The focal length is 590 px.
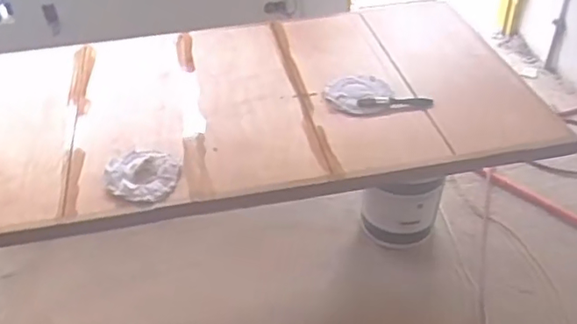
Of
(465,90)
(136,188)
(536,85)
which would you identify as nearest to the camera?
(136,188)

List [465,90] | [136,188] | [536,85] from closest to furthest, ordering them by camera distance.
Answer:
[136,188], [465,90], [536,85]

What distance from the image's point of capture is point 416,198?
5.660 ft

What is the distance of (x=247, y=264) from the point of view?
1721 mm

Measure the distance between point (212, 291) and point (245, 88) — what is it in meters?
0.59

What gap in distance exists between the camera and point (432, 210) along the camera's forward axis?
179.2 centimetres

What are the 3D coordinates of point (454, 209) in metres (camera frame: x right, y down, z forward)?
(0.525, 0.151, 1.851)

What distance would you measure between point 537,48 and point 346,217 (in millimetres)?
1040

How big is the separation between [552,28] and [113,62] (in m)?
1.57

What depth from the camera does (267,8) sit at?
2.33 m

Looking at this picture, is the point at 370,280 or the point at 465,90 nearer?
the point at 465,90

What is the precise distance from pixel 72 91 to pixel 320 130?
2.311ft

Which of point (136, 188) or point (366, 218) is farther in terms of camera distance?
point (366, 218)

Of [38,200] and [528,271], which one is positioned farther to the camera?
[528,271]

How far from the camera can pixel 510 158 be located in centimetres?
132.2

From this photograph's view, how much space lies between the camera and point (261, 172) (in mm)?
1253

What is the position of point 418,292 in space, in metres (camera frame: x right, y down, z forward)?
(0.365, 0.368, 1.644)

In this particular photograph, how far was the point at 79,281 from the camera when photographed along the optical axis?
1820 millimetres

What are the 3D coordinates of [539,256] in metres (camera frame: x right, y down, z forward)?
(0.748, 0.281, 1.744)

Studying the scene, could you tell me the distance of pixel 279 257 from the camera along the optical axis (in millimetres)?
1770

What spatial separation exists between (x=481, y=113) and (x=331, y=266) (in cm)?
66.1

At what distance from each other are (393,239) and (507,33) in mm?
972

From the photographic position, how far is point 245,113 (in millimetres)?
1422
